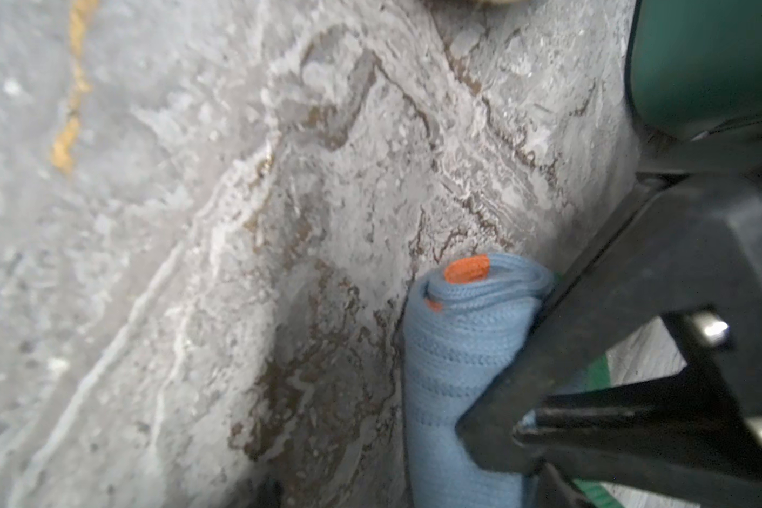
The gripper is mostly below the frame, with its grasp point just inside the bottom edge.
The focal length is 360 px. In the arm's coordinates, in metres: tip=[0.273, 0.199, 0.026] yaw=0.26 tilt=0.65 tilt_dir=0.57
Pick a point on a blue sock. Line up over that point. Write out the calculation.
Blue sock: at (439, 415)
Where the gripper would land: (361, 442)
Offset right in the image ≈ 0.014 m
Offset up in the image ≈ 0.016 m
Image right, in the arm's axes = (cos(yaw), sin(yaw)) = (cos(0.26), sin(0.26)) = (0.966, 0.257)
Image up, in the arm's axes = (-sin(yaw), cos(yaw)) = (-0.257, 0.966)
Move = offset right × image right + offset up × image up = 0.014 × (0.966, 0.257) + 0.016 × (-0.257, 0.966) = (0.009, 0.019) m
Goal = tip + move = (0.273, 0.199) + (0.009, 0.019) = (0.282, 0.218) m
Distance to move = √(0.009² + 0.019²) = 0.021 m
Already lined up (within 0.02 m)? 0.021 ≥ 0.02, so no
